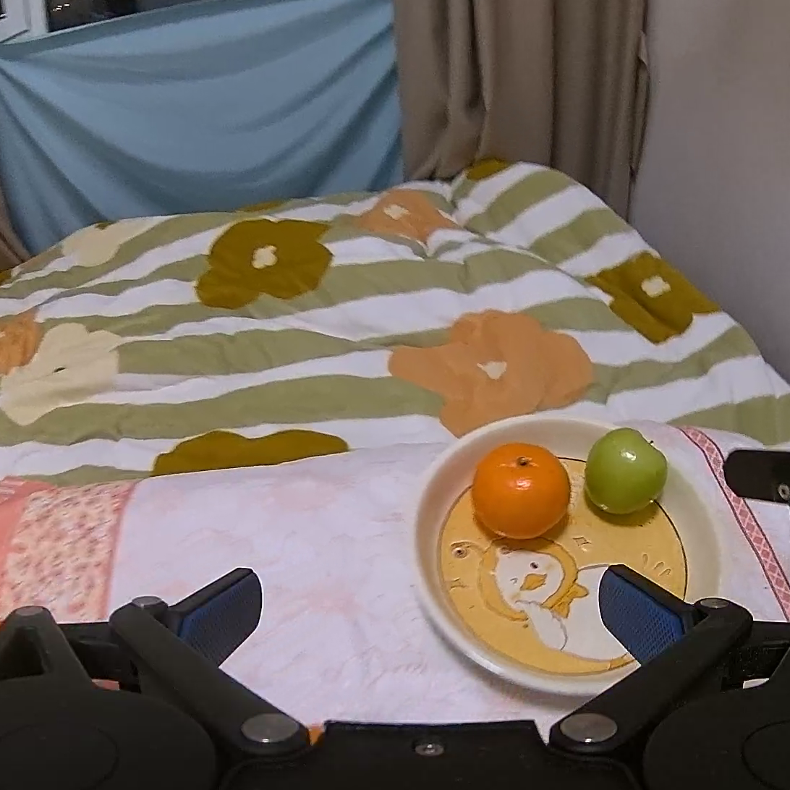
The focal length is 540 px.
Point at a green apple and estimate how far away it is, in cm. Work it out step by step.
Pixel: (626, 472)
Opposite edges: (595, 504), (651, 443)
Size in pixels = sqrt((651 - 595)^2 + (504 - 443)^2) = 83 px
Actual size ≈ 5.3 cm
Distance = focal length * actual size / size in pixels = 540 * 5.3 / 83 = 34.5 cm
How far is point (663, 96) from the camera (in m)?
1.036
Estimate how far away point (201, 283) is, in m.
0.878
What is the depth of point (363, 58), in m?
1.117
